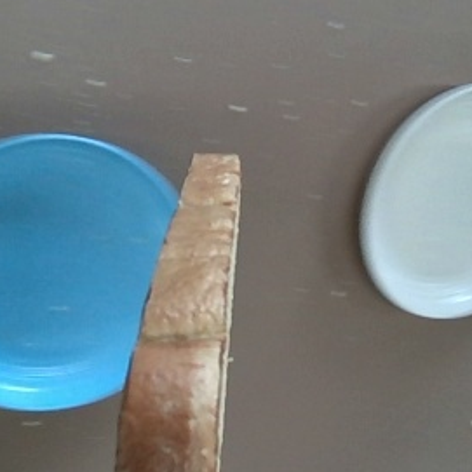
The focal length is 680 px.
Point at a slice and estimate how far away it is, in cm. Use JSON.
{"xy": [173, 406], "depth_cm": 11.0}
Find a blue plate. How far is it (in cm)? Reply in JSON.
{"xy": [25, 249], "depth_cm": 45.8}
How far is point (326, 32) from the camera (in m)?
0.479
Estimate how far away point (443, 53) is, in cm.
51.5
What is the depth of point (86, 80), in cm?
43.7
